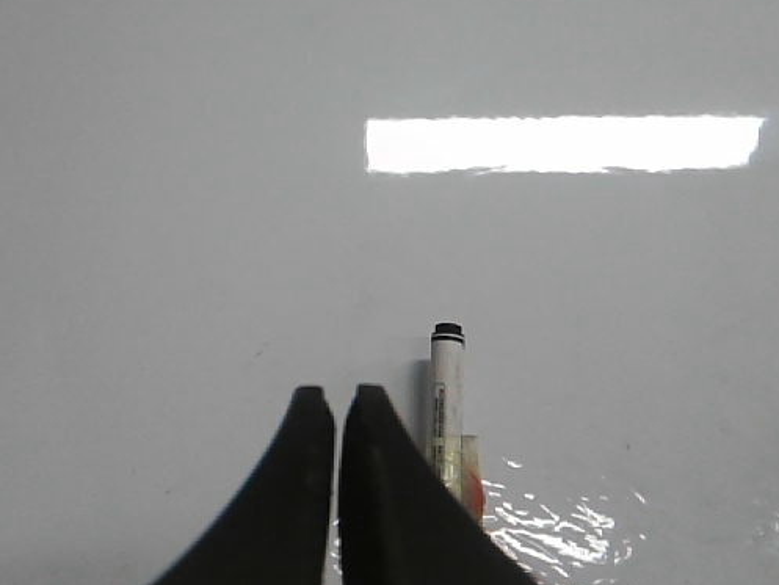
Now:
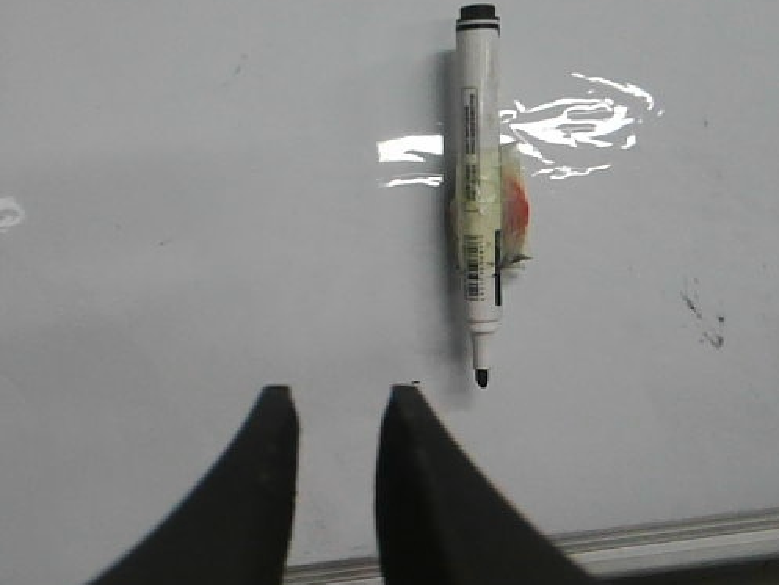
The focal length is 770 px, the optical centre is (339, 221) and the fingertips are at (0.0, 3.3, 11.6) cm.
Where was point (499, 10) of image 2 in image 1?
[464, 330]
